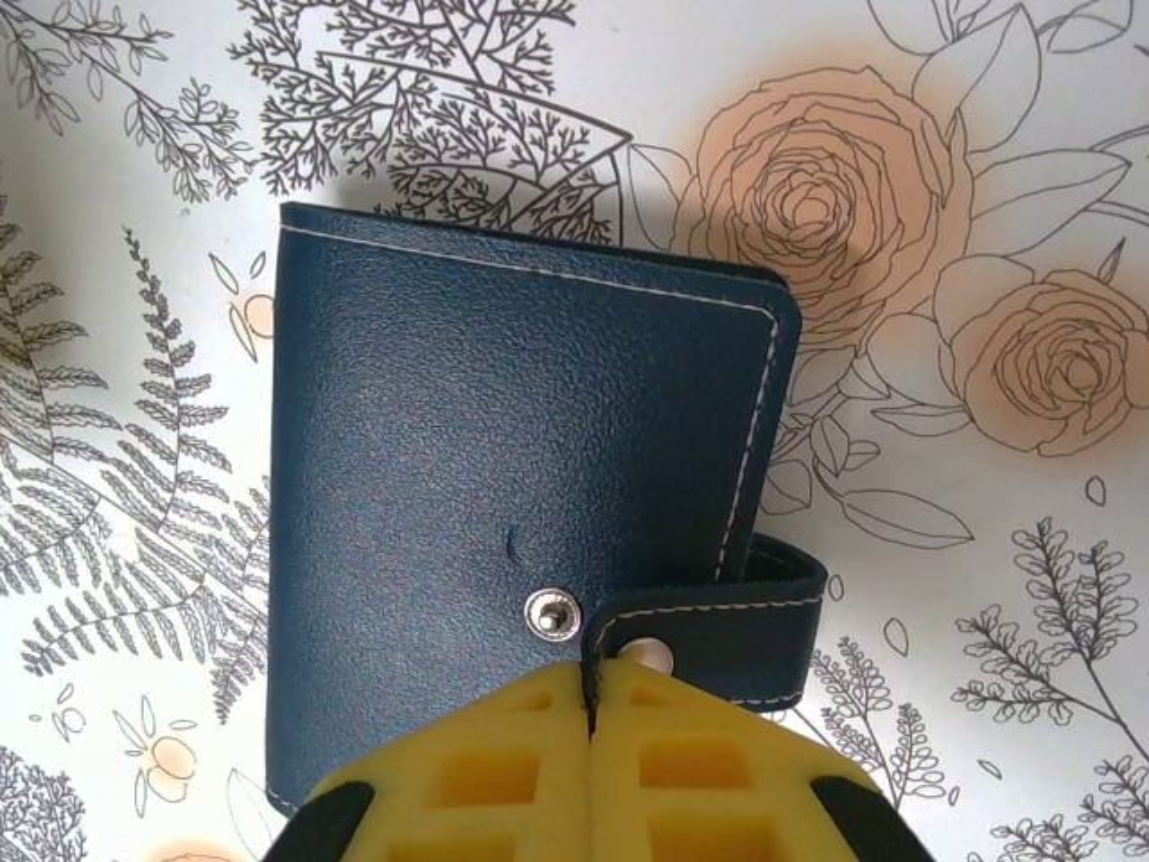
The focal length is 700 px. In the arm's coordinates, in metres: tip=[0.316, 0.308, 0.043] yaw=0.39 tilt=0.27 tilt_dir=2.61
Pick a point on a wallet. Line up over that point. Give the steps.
Wallet: at (525, 426)
Going straight down, the gripper lands at: (599, 656)
Offset right in the picture ≈ -0.009 m
Offset up in the picture ≈ 0.035 m
Picture right, in the arm's axes = (cos(yaw), sin(yaw)) = (cos(0.39), sin(0.39)) = (0.925, 0.380)
Picture up, in the arm's axes = (-sin(yaw), cos(yaw)) = (-0.380, 0.925)
Move = offset right × picture right + offset up × picture up = -0.009 × (0.925, 0.380) + 0.035 × (-0.380, 0.925) = (-0.022, 0.029) m
Target = tip + move = (0.316, 0.308) + (-0.022, 0.029) = (0.294, 0.337) m
Length of the move = √((-0.022)² + 0.029²) = 0.036 m
Lined up already (within 0.02 m)? 0.036 ≥ 0.02, so no
